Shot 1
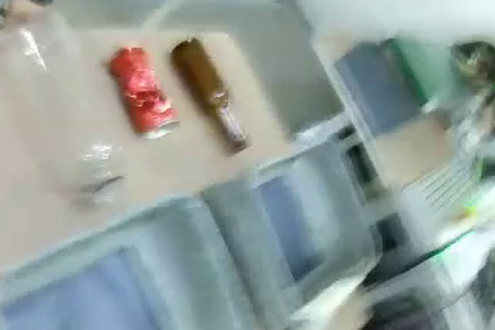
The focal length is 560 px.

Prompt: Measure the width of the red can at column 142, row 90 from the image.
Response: ~2.3 inches

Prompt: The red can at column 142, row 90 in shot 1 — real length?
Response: ~5.2 inches

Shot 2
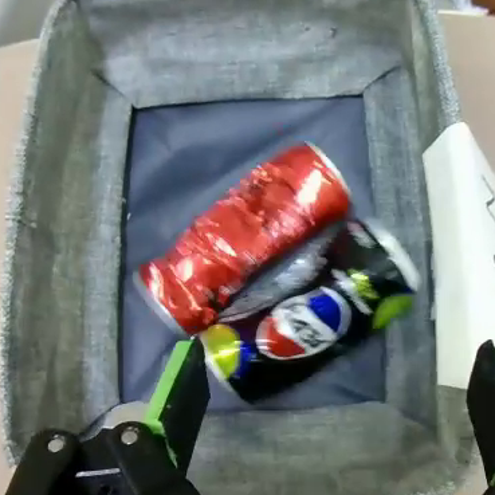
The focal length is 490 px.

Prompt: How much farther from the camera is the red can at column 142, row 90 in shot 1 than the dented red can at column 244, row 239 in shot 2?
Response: 18.9 inches

